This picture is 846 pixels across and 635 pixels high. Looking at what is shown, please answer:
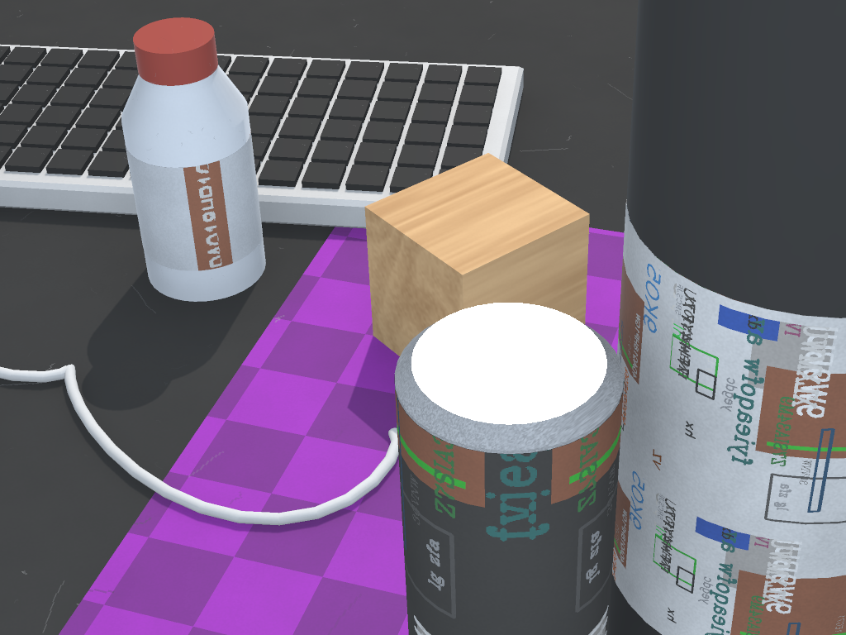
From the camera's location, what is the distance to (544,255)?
0.524 meters

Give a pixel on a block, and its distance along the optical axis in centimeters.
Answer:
[472, 249], 51.4 centimeters

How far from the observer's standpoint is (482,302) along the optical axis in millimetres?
515

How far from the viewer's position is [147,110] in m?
0.553

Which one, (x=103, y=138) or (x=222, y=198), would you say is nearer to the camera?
(x=222, y=198)

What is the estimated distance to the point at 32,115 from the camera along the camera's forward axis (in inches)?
27.05

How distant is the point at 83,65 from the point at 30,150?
0.081m

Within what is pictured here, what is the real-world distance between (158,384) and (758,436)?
276 mm

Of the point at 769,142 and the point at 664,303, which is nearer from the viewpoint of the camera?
the point at 769,142

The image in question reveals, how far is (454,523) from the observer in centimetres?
34.2

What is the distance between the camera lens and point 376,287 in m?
0.555

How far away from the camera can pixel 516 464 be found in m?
0.327

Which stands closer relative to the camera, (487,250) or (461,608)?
(461,608)

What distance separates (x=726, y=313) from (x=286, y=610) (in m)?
0.196

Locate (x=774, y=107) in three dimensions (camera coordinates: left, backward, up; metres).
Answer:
(-0.069, -0.293, 0.041)

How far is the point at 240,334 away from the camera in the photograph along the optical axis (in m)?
0.577

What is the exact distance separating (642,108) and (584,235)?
206 mm

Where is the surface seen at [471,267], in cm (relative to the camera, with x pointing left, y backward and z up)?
(-1.6, -50.5, 1.7)
